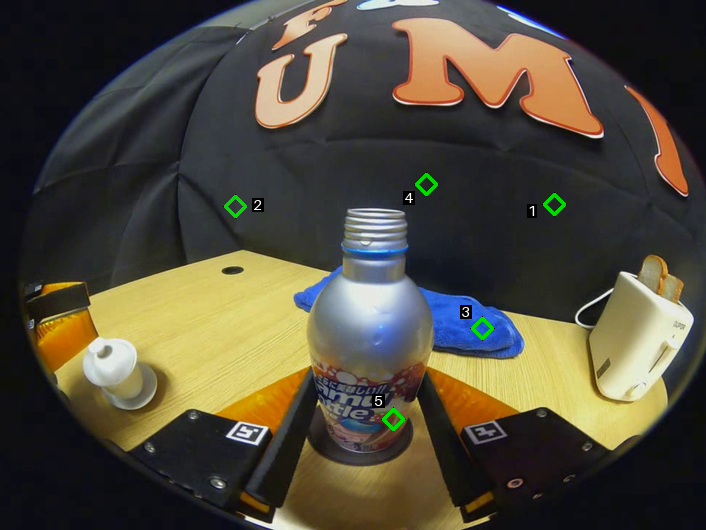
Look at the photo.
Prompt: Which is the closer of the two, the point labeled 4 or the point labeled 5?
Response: the point labeled 5

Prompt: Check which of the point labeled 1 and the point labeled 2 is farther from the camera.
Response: the point labeled 2

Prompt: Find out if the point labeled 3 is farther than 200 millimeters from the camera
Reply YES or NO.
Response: YES

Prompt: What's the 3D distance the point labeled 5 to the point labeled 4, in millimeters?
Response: 323 millimeters

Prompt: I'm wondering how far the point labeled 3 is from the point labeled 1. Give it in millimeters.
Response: 224 millimeters

